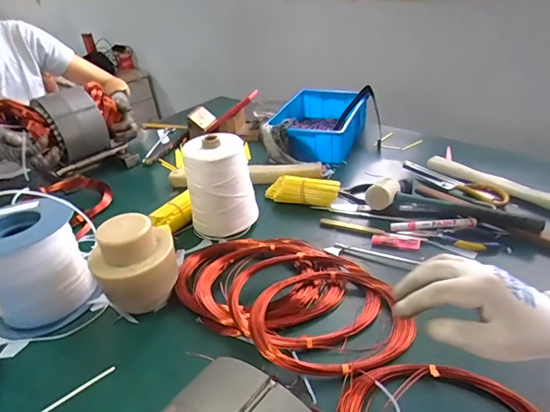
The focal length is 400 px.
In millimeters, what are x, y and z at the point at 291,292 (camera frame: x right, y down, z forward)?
(25, 130, 603)

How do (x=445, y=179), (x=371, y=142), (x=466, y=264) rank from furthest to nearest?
(x=371, y=142) > (x=445, y=179) > (x=466, y=264)

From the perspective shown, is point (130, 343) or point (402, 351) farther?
point (130, 343)

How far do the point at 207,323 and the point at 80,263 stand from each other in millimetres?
232

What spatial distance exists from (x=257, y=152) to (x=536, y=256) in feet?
2.36

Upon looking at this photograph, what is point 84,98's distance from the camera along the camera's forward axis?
99.2cm

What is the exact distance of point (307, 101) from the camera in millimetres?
1182

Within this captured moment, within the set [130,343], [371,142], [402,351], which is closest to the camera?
[402,351]

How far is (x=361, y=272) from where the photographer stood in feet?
1.94

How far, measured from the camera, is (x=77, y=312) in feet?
2.01

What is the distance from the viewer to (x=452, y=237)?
653 mm

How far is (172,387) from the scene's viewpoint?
1.572 ft

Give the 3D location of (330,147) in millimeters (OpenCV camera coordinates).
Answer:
(130, -135, 924)

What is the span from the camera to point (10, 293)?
0.57 meters

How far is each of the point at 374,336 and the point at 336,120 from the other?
2.461ft

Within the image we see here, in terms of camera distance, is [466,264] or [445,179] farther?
[445,179]

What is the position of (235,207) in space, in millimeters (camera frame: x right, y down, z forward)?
(-67, 2, 701)

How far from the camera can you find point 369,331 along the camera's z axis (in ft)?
1.67

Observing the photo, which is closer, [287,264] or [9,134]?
[287,264]

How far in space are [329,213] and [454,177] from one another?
29.4 cm

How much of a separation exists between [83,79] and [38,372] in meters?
0.96

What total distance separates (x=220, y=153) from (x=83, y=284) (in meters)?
0.29

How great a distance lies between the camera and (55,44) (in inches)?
46.54
